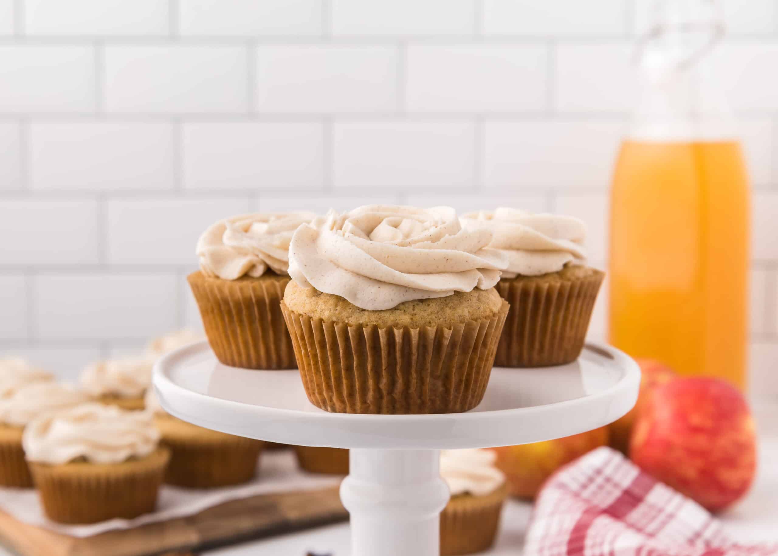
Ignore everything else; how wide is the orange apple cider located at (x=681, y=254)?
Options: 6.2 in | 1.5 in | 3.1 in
3.1 in
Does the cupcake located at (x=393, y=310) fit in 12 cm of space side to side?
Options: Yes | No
Yes
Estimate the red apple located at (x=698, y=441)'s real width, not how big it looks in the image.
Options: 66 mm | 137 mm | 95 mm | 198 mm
66 mm
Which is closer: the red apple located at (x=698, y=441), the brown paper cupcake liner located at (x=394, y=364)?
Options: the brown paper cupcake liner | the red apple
the brown paper cupcake liner
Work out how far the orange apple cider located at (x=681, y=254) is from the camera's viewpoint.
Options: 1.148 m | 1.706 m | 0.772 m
0.772 m
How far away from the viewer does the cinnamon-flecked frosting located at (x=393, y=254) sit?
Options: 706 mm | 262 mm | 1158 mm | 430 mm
430 mm
